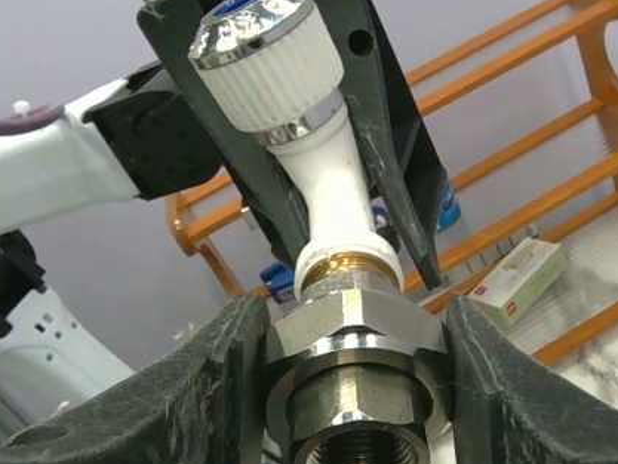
For this image, determine the depth of pixel (304, 12). Use cm.
Answer:
16.8
is pixel (426, 349) further away than 20 cm from cam
Return a boolean.
Answer:
False
how far pixel (286, 378) from pixel (304, 12)
Use cm.
Answer:
9.6
Along the viewing direction, how far away is pixel (464, 178)? Use cm.
Answer:
70.0
